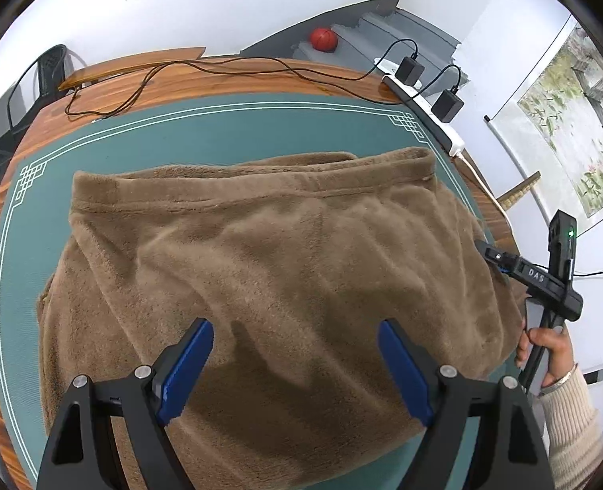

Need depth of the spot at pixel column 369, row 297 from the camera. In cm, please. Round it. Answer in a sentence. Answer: It's 18 cm away.
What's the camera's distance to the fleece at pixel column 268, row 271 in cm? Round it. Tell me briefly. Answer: Approximately 17 cm.
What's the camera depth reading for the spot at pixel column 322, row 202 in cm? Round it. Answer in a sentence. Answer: It's about 21 cm away.
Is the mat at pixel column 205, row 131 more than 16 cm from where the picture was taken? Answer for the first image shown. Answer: yes
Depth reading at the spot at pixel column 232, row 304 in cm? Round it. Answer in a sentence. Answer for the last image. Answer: The camera is 16 cm from the spot at pixel column 232, row 304.
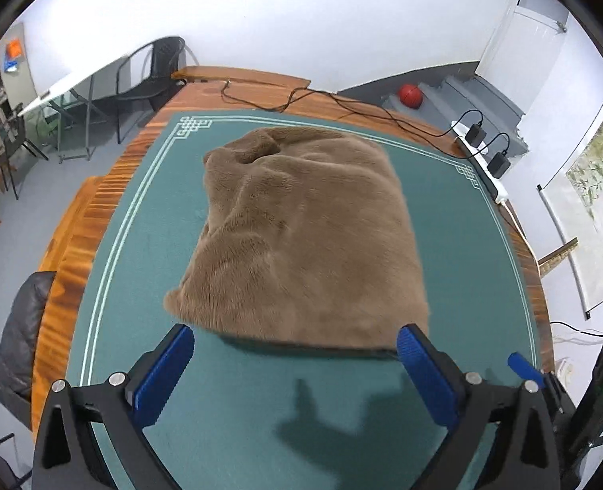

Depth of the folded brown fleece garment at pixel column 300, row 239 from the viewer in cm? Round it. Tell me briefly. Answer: Somewhere near 21 cm.
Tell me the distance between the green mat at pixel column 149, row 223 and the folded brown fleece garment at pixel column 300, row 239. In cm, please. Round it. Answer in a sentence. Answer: I get 21 cm.
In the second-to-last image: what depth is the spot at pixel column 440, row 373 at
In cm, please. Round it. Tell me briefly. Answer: 7 cm from the camera.
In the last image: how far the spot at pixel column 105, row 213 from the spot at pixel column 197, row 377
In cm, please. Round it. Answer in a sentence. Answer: My estimate is 27 cm.
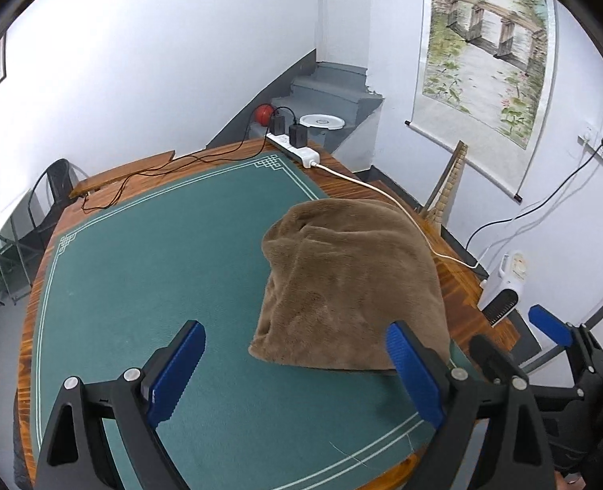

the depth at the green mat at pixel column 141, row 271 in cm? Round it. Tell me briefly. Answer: Around 42 cm.
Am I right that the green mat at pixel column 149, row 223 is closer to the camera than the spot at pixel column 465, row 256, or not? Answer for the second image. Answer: yes
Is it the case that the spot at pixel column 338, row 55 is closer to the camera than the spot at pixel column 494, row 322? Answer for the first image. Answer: no
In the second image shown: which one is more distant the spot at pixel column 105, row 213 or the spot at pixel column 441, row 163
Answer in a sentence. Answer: That would be the spot at pixel column 441, row 163.
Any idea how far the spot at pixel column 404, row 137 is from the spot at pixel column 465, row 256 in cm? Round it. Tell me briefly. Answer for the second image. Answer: Roughly 32 cm.
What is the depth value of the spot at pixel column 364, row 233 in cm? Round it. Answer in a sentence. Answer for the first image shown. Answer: Its depth is about 20 cm.
